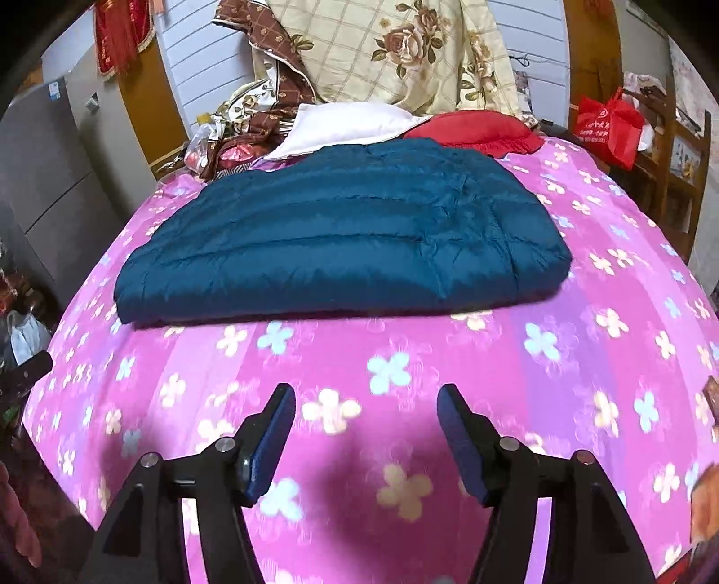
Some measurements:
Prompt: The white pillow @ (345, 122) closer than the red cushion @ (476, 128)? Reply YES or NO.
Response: NO

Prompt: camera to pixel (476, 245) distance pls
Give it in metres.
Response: 0.221m

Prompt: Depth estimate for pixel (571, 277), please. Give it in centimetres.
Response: 25.4cm

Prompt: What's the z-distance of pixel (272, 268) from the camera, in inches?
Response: 9.4in

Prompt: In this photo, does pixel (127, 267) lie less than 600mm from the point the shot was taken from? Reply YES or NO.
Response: YES

